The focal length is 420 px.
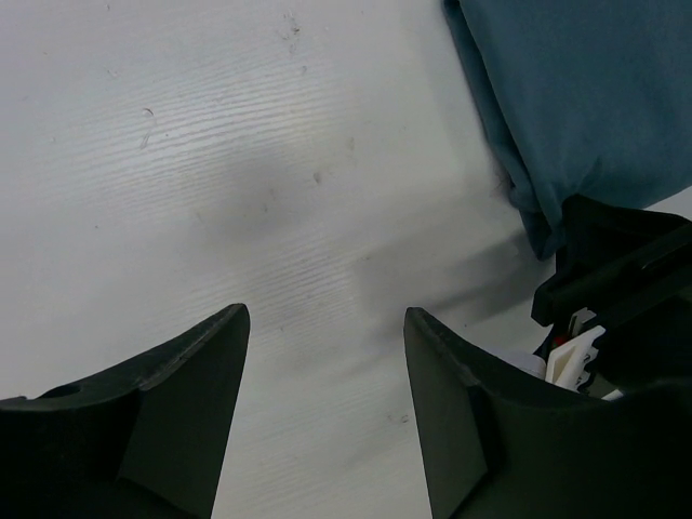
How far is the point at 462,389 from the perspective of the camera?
3.19 inches

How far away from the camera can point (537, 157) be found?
26.9 cm

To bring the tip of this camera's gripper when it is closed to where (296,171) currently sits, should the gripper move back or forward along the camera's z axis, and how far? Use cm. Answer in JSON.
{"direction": "forward", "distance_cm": 11.1}

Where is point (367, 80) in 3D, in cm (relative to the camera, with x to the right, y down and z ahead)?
(1.6, -11.3, 25.7)

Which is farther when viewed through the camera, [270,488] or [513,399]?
[270,488]

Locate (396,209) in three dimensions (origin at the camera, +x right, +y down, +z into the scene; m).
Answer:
(0.036, -0.038, 0.280)

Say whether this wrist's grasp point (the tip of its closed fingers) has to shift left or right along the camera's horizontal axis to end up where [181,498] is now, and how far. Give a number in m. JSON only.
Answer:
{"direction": "left", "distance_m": 0.030}

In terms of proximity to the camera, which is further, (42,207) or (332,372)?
(332,372)

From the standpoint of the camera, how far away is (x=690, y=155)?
281 millimetres

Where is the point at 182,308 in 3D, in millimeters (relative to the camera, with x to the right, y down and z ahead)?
(-100, 27, 265)

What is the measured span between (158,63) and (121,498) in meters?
0.229

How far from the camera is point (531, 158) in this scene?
0.269m

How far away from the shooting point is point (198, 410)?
102 millimetres

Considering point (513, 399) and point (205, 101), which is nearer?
point (513, 399)

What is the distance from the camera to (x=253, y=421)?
29.3 cm

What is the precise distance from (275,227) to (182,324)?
0.280ft

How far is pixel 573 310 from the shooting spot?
209mm

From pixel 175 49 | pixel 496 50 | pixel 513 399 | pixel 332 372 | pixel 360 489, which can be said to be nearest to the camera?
pixel 513 399

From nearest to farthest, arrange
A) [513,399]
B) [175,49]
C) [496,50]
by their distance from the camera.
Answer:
[513,399] < [175,49] < [496,50]

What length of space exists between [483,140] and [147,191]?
21.6cm

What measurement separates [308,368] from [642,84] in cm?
28.9

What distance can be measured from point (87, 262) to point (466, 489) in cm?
24.5

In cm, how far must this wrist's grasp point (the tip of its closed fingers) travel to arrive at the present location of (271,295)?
13.2

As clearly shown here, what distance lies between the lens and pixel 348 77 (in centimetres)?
25.4

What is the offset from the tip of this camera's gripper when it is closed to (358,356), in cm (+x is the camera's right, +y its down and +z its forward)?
(1.8, 4.7, 14.9)

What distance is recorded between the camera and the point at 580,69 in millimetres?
266

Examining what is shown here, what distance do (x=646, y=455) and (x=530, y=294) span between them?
305 millimetres
